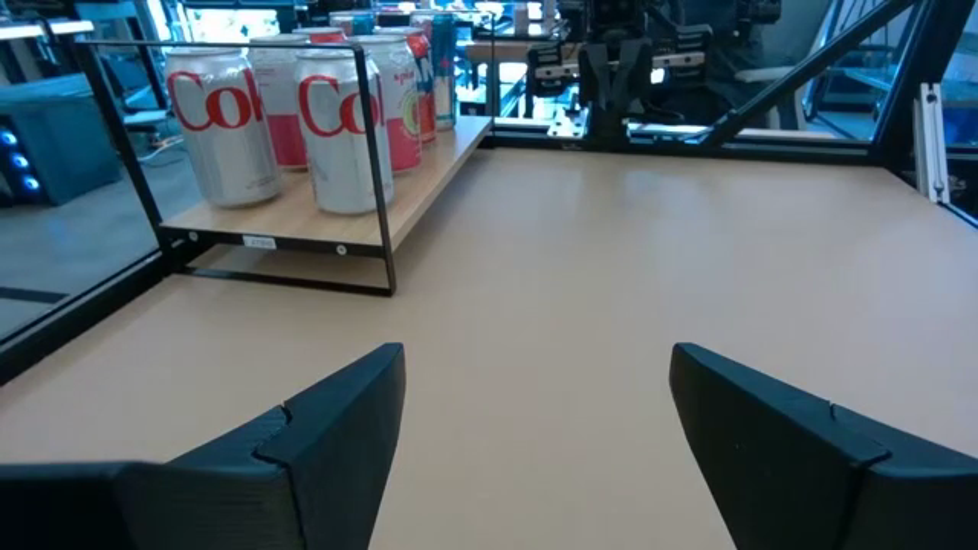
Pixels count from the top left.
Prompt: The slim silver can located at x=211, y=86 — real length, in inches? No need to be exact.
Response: 5

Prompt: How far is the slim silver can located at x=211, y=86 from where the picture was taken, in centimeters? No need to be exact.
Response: 37

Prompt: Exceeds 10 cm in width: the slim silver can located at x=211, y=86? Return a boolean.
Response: False

